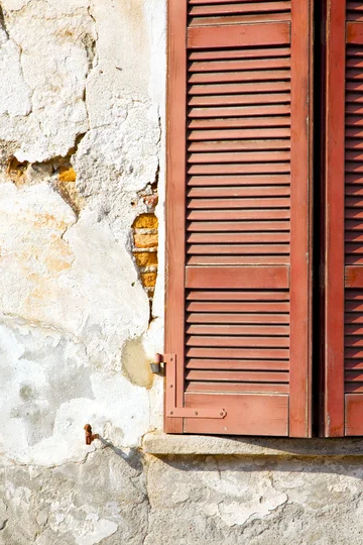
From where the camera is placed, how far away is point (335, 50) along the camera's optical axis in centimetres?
275

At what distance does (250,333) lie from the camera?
2.73 meters

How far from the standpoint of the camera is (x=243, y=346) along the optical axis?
2.74 m

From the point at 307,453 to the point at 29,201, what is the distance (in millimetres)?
1319

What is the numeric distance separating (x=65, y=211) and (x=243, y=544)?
1.32 meters

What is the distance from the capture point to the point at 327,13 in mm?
2764

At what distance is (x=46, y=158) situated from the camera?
293 cm

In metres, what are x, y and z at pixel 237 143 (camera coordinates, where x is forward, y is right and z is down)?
(2.78, 0.19, -0.44)

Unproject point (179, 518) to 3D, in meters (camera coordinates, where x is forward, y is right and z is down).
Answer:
(2.83, -0.01, 0.86)

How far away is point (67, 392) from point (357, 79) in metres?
1.47

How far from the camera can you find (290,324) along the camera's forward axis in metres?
2.72

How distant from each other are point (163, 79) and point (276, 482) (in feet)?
4.83

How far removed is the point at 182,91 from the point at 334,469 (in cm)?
141

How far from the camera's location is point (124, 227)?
2.91 metres

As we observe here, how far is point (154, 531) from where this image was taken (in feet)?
9.31

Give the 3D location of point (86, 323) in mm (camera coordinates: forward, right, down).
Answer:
(2899, -339, 181)

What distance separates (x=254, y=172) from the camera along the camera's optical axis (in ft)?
9.05

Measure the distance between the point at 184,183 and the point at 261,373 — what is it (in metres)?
0.70
